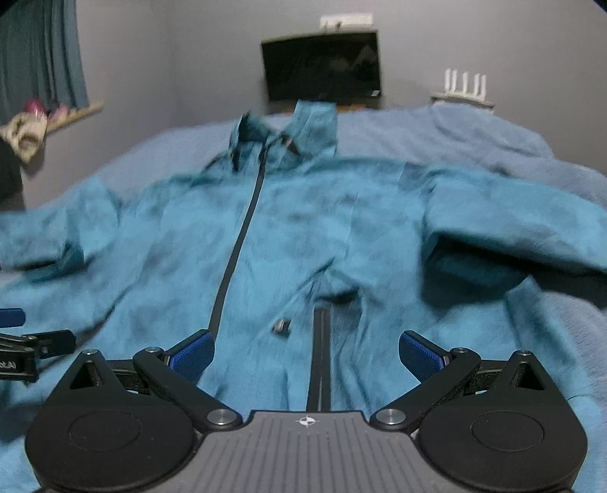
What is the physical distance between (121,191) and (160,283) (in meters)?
0.484

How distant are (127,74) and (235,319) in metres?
2.766

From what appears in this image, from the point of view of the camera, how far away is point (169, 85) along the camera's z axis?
7.634ft

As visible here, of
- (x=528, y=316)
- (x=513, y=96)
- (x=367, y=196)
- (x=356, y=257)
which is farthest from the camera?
(x=513, y=96)

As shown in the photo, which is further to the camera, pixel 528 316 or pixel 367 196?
pixel 367 196

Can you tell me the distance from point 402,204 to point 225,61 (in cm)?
241.1

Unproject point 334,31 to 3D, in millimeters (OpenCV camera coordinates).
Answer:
(226, -1614, 1693)

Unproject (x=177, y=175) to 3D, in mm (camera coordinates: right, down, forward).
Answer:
(-282, -162, 591)

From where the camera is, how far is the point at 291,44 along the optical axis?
1.667 m

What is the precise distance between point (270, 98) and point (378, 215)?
1.930m

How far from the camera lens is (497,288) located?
266 mm

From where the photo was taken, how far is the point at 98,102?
5.638 ft

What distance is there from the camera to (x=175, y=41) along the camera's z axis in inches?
80.41

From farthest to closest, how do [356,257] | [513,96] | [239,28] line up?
[239,28] > [513,96] > [356,257]

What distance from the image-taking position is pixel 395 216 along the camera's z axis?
400 mm

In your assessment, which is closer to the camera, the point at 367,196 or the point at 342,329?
the point at 342,329

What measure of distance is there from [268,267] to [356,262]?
109mm

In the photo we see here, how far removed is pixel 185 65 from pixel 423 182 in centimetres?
269.3

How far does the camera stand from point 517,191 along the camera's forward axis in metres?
0.399

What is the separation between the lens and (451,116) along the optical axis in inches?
31.88

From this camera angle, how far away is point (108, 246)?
0.402 m

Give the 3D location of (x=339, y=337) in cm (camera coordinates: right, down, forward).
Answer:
(3.4, 8.6, 26.0)
